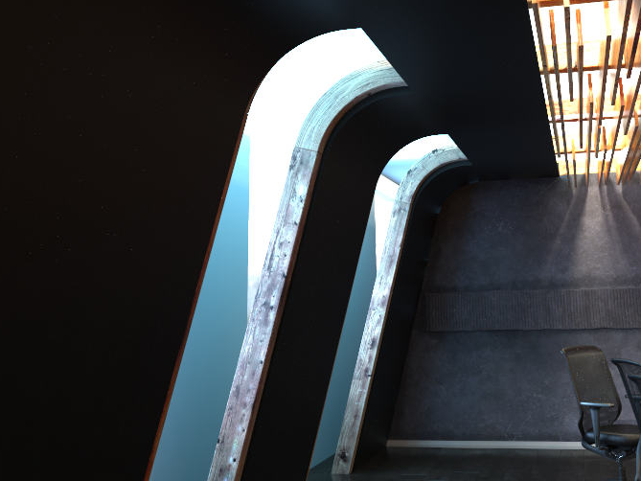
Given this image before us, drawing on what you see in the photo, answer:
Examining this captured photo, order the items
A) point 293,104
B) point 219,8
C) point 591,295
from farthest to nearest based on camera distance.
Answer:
point 591,295, point 293,104, point 219,8

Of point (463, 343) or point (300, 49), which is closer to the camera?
point (300, 49)

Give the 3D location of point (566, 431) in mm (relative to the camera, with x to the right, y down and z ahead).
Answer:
(2797, 2138, 9909)

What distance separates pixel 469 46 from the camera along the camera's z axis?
182 inches

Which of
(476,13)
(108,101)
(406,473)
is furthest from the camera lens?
(406,473)

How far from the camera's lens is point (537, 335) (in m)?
10.1

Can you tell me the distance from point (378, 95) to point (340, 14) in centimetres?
172

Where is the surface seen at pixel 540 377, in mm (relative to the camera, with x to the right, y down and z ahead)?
(2553, 1562, 10024)

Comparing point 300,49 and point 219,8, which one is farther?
point 300,49

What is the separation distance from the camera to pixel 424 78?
5.31 metres

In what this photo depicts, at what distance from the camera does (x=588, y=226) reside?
995 cm

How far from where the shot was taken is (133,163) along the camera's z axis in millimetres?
3576

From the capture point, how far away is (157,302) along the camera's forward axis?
4106 mm

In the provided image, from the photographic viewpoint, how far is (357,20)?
4179mm

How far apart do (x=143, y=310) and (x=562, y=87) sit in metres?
5.08

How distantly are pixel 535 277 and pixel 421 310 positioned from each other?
4.71ft

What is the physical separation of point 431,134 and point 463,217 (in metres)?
3.38

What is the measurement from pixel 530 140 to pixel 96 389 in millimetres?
4896

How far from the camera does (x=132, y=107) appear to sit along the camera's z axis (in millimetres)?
3449

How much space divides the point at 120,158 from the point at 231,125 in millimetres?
972

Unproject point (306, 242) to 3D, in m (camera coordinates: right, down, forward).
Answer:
(-0.10, 0.01, 5.92)

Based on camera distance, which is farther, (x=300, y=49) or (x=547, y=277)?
(x=547, y=277)

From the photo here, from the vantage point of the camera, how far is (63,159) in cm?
313
